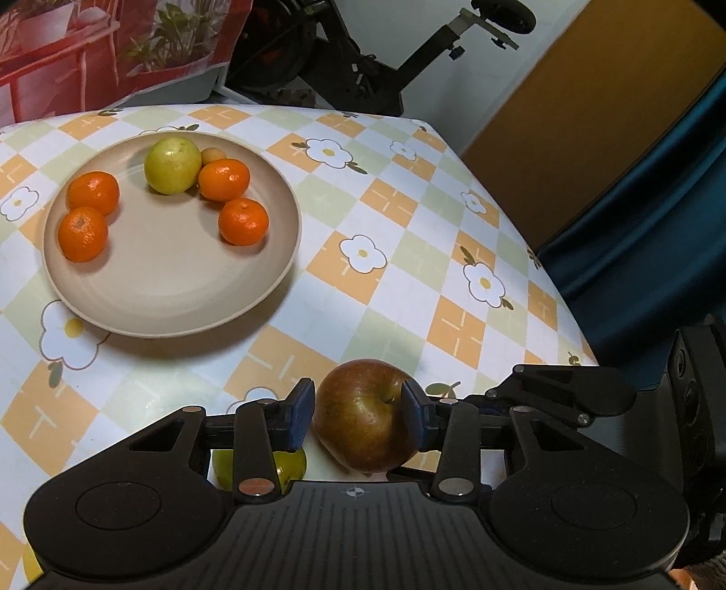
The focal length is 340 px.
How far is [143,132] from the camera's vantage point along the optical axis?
0.846 ft

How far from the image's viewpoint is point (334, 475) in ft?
0.618

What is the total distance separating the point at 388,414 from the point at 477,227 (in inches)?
12.39

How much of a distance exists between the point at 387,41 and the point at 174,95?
825 mm

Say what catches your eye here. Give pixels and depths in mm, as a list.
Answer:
- dark red-brown apple (363, 422): 149 mm
- beige plate (173, 300): 196 mm
- exercise bike (363, 68): 814 mm
- yellow-green fruit (173, 166): 207 mm

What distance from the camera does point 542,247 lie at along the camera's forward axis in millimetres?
803

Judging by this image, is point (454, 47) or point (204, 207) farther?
point (454, 47)

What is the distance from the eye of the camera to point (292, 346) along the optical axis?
0.223m

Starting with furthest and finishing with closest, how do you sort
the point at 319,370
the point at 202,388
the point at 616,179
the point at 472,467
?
the point at 616,179 → the point at 319,370 → the point at 202,388 → the point at 472,467

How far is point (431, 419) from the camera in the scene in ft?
0.351

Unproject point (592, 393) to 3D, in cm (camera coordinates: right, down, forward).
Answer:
(14.5, 5.3, 17.0)

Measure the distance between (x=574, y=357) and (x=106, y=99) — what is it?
1.144 m

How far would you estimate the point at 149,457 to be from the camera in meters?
0.063

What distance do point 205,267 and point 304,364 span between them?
0.096 meters

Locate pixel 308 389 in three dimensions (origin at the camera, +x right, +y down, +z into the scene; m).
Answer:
(-0.021, 0.032, 0.133)

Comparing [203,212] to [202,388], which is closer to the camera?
[202,388]

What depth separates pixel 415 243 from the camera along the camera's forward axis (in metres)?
0.327

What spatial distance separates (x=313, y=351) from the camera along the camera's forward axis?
227 millimetres
